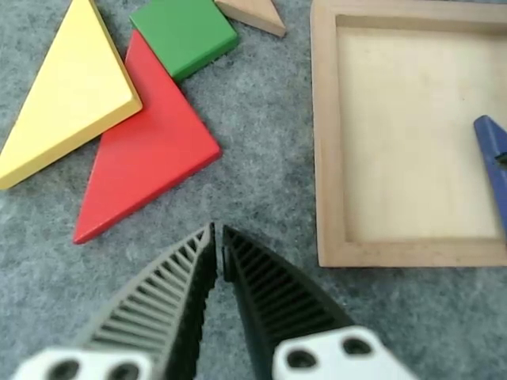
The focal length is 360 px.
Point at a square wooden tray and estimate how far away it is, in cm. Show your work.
Pixel: (395, 135)
Edge pixels: (314, 133), (475, 133)
Size in pixels = 475 − 314 = 161 px
Real size ≈ 7.6 cm
Depth = focal length × real size ÷ size in pixels = 360 × 7.6 ÷ 161 = 17.0 cm
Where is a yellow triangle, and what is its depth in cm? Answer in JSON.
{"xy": [67, 95], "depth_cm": 14.1}
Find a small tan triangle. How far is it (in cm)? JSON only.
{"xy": [254, 15], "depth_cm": 16.6}
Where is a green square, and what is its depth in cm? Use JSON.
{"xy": [182, 32], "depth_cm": 15.6}
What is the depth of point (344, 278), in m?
0.15
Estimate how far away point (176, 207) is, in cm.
15.0
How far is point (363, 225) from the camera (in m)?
0.15
